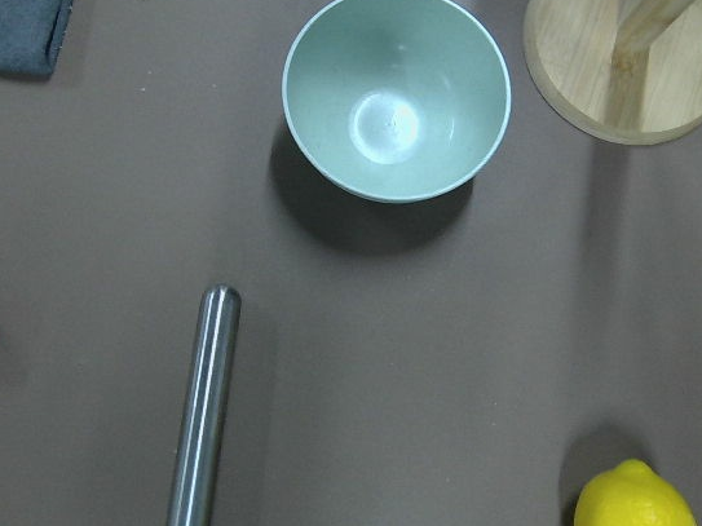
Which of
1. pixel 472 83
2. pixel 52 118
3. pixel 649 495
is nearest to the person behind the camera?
pixel 649 495

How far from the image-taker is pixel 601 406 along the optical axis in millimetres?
376

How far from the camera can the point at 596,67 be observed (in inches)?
15.85

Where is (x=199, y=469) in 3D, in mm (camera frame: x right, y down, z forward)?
(-85, 116, 340)

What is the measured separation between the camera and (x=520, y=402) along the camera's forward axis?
0.375 meters

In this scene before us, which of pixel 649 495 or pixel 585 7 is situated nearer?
pixel 649 495

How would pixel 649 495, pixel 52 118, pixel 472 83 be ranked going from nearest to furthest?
pixel 649 495, pixel 472 83, pixel 52 118

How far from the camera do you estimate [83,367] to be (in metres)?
0.369

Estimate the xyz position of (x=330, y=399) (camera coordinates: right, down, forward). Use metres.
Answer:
(-0.013, 0.084, 0.370)

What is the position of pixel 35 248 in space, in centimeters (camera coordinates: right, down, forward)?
(-19.8, -0.9, 38.0)

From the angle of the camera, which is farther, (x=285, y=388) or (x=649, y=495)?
(x=285, y=388)

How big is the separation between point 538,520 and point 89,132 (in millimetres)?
374

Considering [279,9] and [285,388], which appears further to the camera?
[279,9]

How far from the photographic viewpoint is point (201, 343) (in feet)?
1.162

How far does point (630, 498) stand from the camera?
317 millimetres

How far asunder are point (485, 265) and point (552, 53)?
6.08 inches

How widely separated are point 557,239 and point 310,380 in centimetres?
18.5

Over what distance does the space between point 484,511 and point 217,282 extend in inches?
8.48

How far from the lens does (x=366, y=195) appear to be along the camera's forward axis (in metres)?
0.337

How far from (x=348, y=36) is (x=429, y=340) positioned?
0.198 m

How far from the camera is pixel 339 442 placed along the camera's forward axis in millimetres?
366

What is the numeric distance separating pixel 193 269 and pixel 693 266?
0.328m

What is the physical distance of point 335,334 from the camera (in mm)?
377
